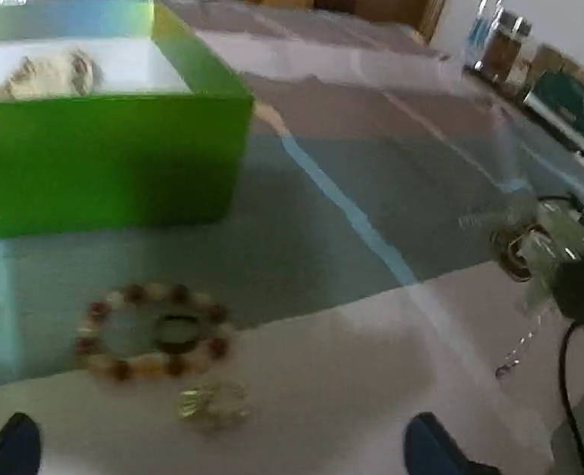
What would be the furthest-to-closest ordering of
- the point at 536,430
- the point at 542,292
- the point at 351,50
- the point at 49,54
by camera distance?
the point at 351,50, the point at 49,54, the point at 536,430, the point at 542,292

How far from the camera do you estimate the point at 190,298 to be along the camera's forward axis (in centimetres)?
19.8

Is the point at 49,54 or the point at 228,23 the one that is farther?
the point at 228,23

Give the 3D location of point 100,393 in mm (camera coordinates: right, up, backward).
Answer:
(-68, -56, -150)

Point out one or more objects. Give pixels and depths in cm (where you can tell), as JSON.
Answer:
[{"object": "cream watch", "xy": [51, 75], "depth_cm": 28.1}, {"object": "ring", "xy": [179, 332]}]

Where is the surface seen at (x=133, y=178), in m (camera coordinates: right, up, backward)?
(-0.072, 0.028, -0.203)

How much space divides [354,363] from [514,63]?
87.0 cm

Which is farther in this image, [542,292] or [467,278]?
[467,278]

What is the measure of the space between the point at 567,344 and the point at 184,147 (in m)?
0.259

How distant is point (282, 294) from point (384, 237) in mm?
93

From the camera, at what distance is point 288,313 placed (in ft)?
0.691

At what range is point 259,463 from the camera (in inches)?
5.88

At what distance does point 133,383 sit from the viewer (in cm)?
15.8

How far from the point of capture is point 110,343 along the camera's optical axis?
0.549 ft

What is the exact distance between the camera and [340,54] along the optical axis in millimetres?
569

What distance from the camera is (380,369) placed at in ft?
0.657

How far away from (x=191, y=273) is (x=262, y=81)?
27.9 cm

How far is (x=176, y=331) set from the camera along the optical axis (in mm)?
182
